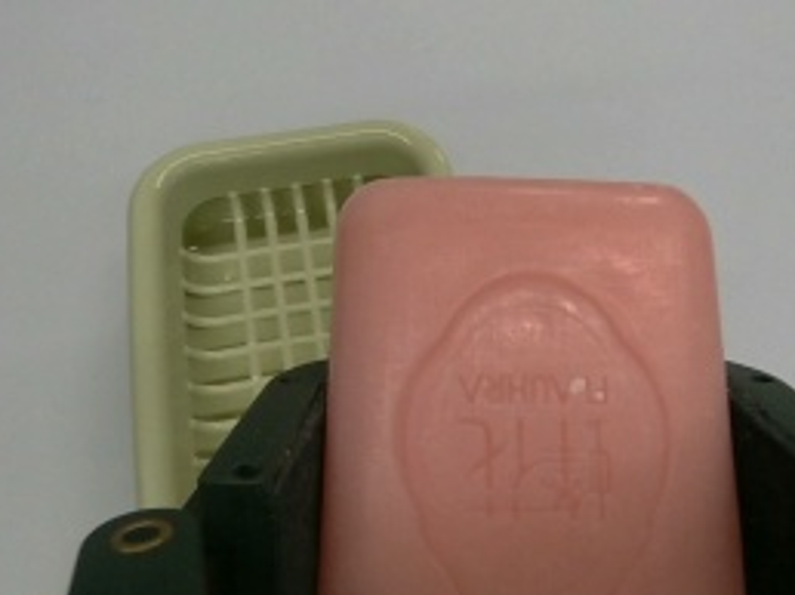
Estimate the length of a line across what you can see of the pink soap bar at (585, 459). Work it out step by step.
Physical span ≈ 4.9 cm
Endpoints: (328, 459), (728, 459)
Apparent span = 728 - 328 = 400 px
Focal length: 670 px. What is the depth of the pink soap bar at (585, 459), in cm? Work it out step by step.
Distance from the camera = focal length · physical span / apparent span = 670 · 4.9 / 400 = 8.2 cm
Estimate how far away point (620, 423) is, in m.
0.080
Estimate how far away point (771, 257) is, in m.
0.212
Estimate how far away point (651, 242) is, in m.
0.085
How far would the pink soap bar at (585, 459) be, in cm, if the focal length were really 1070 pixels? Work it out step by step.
Distance from the camera = focal length · physical span / apparent span = 1070 · 4.9 / 400 = 13.1 cm
